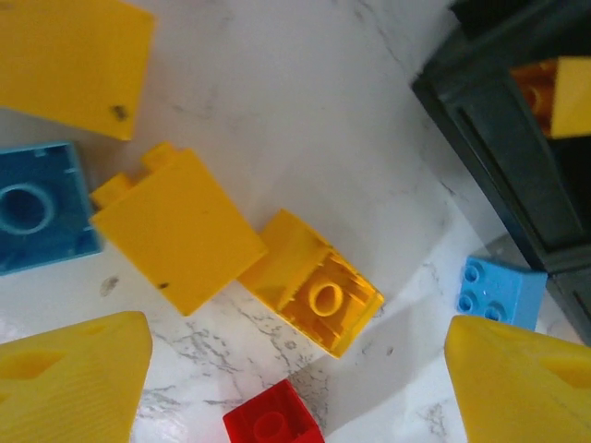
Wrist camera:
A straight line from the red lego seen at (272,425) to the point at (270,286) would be 6 cm long.
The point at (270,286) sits 13 cm from the camera.
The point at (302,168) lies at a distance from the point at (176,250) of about 6 cm.
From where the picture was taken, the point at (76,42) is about 8 cm away.
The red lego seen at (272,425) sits 14 cm from the camera.
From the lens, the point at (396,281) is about 18 cm away.
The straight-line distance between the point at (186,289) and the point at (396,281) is 11 cm.
